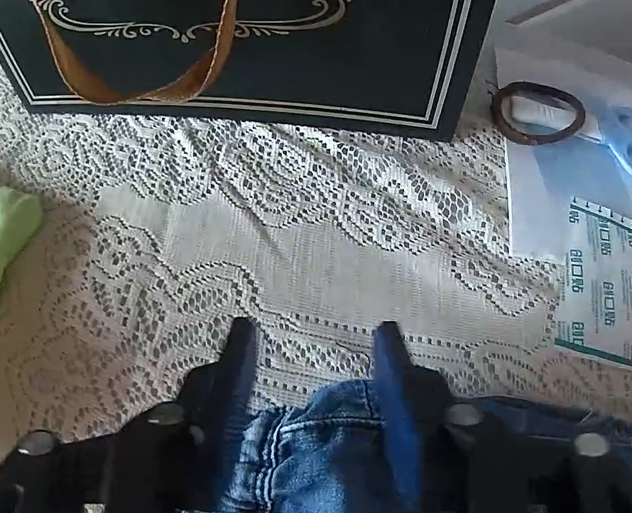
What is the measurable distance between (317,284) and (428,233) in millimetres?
56

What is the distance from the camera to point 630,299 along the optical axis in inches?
6.97

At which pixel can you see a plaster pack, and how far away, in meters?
(603, 281), 0.181 meters

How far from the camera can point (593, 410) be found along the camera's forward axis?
6.19 inches

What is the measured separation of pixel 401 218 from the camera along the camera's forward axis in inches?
7.83

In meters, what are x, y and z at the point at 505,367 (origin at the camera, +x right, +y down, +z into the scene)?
(0.080, 0.048, 0.168)

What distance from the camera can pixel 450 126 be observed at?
20.9 cm

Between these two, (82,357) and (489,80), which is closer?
(82,357)

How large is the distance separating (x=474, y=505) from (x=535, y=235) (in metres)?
0.165

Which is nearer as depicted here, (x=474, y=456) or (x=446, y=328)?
(x=474, y=456)

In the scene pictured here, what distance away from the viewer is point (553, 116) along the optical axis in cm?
22.0

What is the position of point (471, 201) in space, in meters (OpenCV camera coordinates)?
(0.075, -0.025, 0.199)

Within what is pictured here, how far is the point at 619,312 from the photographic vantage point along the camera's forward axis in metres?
0.175

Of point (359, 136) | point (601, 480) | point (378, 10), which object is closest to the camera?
point (601, 480)

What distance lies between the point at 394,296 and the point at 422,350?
2.6 cm

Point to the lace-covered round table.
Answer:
(241, 238)

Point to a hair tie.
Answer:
(537, 114)

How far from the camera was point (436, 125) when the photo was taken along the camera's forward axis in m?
0.209

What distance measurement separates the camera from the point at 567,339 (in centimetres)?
17.2

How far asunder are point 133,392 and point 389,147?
0.169 meters
